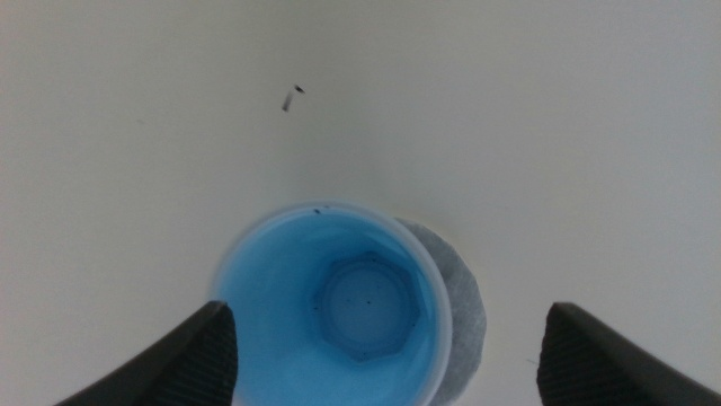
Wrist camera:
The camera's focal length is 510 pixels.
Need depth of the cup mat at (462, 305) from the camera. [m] 0.204m
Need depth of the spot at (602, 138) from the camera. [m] 0.209m
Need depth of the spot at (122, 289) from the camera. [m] 0.236m
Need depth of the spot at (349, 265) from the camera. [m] 0.215m
